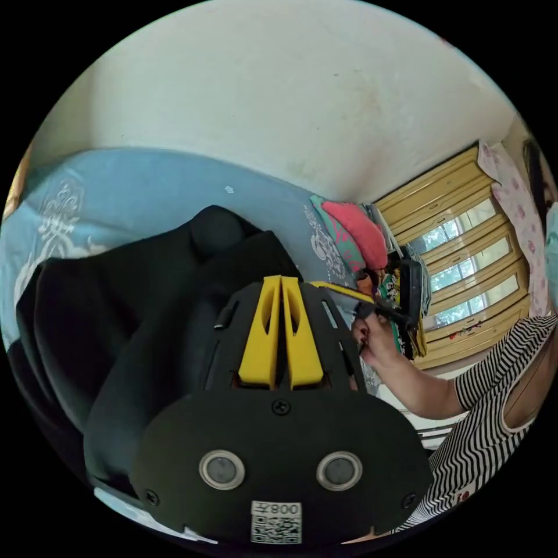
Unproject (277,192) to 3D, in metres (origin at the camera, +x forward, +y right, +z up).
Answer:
(0.519, -0.008, 0.319)

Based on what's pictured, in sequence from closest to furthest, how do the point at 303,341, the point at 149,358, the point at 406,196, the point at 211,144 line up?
the point at 303,341 → the point at 149,358 → the point at 211,144 → the point at 406,196

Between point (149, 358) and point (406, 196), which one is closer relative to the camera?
point (149, 358)

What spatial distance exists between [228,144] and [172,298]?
464 millimetres

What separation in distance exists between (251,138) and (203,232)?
39.6 cm

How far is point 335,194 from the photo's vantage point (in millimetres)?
935

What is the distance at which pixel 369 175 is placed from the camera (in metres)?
0.834

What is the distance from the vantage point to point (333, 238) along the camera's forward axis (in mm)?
684

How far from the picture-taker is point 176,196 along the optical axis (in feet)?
0.830

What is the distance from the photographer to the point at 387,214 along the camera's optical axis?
126.0 centimetres

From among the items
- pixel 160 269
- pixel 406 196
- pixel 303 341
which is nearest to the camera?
pixel 303 341

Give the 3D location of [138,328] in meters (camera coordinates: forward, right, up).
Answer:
(0.126, -0.147, -0.047)

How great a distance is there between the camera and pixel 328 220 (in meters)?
0.665

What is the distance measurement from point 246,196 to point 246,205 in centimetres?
3.8

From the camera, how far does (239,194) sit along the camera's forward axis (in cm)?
37.5

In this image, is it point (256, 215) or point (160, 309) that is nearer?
point (160, 309)

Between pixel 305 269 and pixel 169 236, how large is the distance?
361mm

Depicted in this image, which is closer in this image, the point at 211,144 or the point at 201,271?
the point at 201,271

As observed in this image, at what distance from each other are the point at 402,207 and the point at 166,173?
67.02 inches

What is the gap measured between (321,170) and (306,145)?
0.209 metres

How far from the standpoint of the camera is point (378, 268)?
0.643m

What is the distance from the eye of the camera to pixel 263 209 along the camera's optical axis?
0.422 m

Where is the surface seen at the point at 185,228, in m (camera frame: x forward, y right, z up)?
(0.203, -0.135, 0.078)
